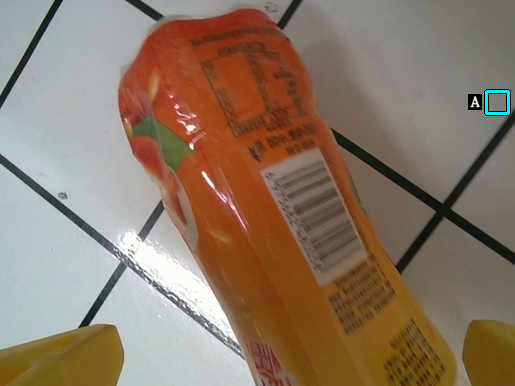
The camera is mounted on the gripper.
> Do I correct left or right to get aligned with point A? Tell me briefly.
Right!
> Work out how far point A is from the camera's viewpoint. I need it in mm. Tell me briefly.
Close to 136 mm.
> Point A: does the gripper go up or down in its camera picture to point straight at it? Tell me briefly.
That's a move up.
